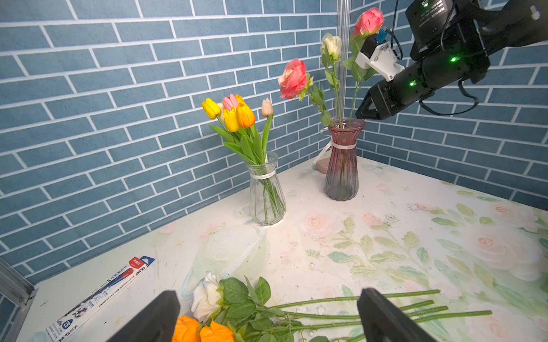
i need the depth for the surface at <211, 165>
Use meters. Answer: 0.666 meters
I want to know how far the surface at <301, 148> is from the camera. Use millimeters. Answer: 883 millimeters
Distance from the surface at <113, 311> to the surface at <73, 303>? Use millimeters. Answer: 117 millimeters
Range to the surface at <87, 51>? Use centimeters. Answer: 41.3 centimeters
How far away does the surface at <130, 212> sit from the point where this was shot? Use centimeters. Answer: 57.4 centimeters
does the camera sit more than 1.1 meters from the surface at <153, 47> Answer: No
